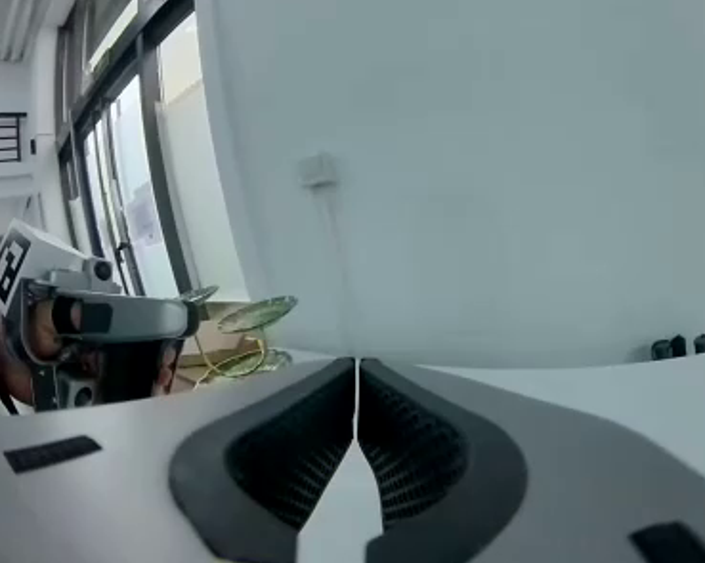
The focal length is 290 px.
The spot at <457, 151> is how far from the camera?
Approx. 55.7 centimetres.
The spot at <136, 239> is how far from the camera?
Approx. 190.0 centimetres.
The spot at <589, 376> is how far from the camera?
Approx. 43.5 centimetres.
The spot at <247, 369> is how far from the camera?
Approx. 75.8 centimetres.
